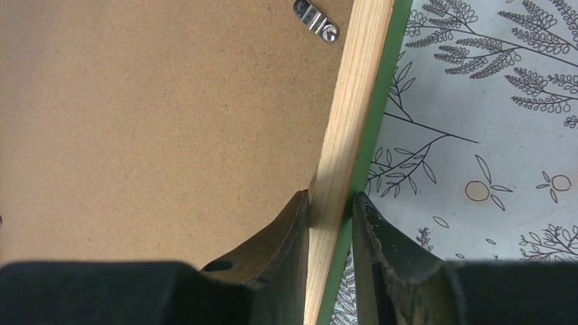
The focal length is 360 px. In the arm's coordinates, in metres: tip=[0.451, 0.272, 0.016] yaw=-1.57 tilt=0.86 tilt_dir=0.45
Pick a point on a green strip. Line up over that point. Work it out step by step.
Green strip: at (369, 145)
Spot straight below the gripper: (331, 199)
Error right in the image ≈ 0.015 m
Error up in the image ≈ 0.022 m
Image right, in the arm's axes = (cos(yaw), sin(yaw)) = (cos(-1.57), sin(-1.57)) = (0.001, -1.000)
Image up, in the arm's axes = (-sin(yaw), cos(yaw)) = (1.000, 0.001)
Move = error right × image right + error up × image up = 0.015 × (0.001, -1.000) + 0.022 × (1.000, 0.001) = (0.022, -0.015) m
Goal = tip + move = (0.451, 0.272) + (0.022, -0.015) = (0.473, 0.257) m
Length of the move = √(0.022² + (-0.015)²) = 0.027 m
Lined up before moving (within 0.02 m)? 0.027 ≥ 0.02, so no
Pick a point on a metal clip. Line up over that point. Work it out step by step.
Metal clip: at (313, 19)
Spot straight below the gripper: (331, 199)
Error right in the image ≈ -0.007 m
Error up in the image ≈ 0.073 m
Image right, in the arm's axes = (cos(yaw), sin(yaw)) = (cos(-1.57), sin(-1.57)) = (0.001, -1.000)
Image up, in the arm's axes = (-sin(yaw), cos(yaw)) = (1.000, 0.001)
Move = error right × image right + error up × image up = -0.007 × (0.001, -1.000) + 0.073 × (1.000, 0.001) = (0.073, 0.007) m
Goal = tip + move = (0.451, 0.272) + (0.073, 0.007) = (0.524, 0.279) m
Length of the move = √(0.073² + 0.007²) = 0.073 m
Lined up before moving (within 0.02 m)? 0.073 ≥ 0.02, so no
